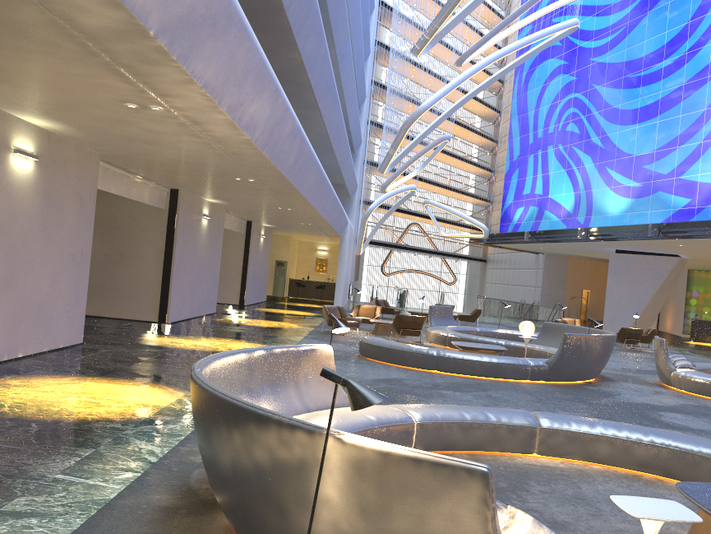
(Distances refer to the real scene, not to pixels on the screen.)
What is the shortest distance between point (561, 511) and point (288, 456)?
311cm

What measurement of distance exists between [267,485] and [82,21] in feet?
13.0

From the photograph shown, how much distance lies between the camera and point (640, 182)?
31.4m

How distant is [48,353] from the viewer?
38.4 feet

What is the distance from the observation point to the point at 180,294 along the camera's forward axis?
19500 millimetres

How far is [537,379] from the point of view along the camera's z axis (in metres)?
13.5

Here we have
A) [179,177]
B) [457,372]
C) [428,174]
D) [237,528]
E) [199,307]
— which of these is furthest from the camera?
[428,174]

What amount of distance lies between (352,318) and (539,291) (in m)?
30.9

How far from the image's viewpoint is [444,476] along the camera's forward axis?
3.03 metres

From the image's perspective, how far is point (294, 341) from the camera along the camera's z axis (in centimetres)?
1710

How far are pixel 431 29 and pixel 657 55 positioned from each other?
50.1 feet

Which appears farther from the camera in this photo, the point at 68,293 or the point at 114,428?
the point at 68,293

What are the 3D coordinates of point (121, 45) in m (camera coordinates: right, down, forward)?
(-1.98, -1.87, 6.22)

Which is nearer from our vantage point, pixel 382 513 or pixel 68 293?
pixel 382 513

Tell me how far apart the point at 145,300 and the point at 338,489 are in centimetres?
1622

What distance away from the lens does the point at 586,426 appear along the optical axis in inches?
291

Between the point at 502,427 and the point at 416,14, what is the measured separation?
47.7 meters

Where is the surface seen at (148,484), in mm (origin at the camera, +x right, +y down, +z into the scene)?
(-1555, 1630, 5490)

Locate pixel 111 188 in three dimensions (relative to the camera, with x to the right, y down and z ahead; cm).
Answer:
(-494, -160, 1489)

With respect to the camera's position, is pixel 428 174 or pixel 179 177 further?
pixel 428 174

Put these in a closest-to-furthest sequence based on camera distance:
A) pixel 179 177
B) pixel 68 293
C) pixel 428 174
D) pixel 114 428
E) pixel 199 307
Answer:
1. pixel 114 428
2. pixel 68 293
3. pixel 179 177
4. pixel 199 307
5. pixel 428 174

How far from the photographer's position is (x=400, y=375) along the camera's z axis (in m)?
12.8

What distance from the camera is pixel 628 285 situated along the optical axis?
35216 mm
